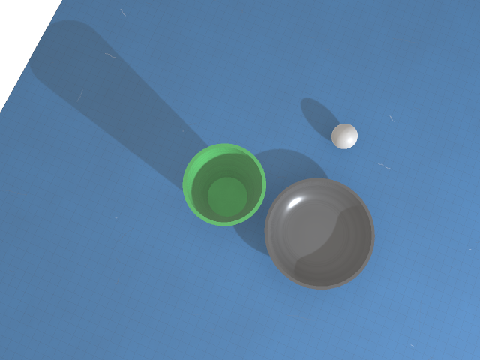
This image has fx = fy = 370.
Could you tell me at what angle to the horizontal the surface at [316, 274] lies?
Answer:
41 degrees.
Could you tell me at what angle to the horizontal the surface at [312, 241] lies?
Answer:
0 degrees.
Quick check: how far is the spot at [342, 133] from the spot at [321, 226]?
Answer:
3.8 inches.
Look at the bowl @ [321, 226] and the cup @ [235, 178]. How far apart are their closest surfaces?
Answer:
0.7 inches.
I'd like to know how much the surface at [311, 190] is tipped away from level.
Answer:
45 degrees.
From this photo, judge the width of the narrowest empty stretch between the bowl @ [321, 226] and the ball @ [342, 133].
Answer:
1.5 inches.
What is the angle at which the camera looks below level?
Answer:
81 degrees.
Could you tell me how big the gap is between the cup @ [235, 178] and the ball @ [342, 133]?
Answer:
3.8 inches.
